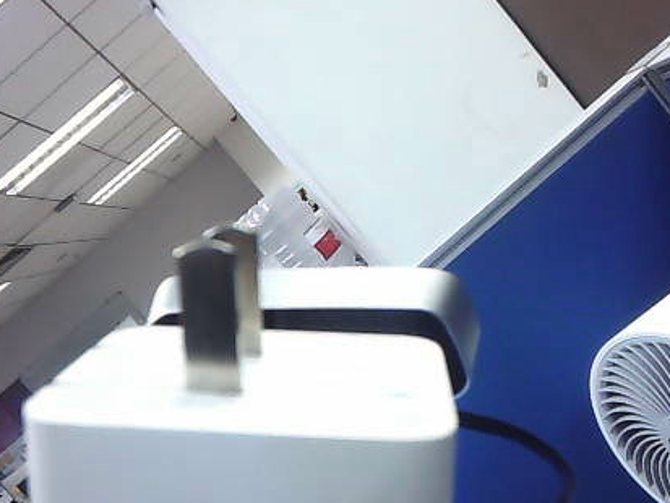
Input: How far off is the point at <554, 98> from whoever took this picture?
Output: The point at <554, 98> appears at a camera distance of 1.71 m.
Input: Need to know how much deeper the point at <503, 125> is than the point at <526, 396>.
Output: The depth of the point at <503, 125> exceeds that of the point at <526, 396> by 1.00 m.
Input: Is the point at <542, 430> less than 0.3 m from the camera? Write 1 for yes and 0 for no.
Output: 0
